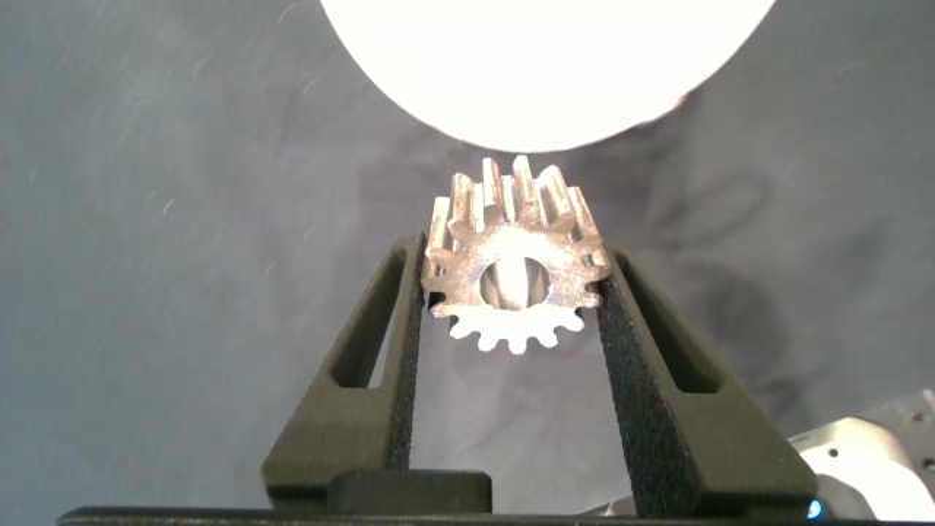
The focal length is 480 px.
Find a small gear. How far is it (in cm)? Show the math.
Location: (514, 265)
Opposite edges: (428, 243), (608, 267)
Span in pixels = √((608 − 428)² + (267 − 243)²) = 182 px
Physical span ≈ 3.9 cm
Depth = focal length × physical span / span in pixels = 480 × 3.9 / 182 = 10.3 cm
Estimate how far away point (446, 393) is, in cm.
23.0
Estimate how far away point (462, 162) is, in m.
0.172
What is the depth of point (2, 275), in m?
0.193
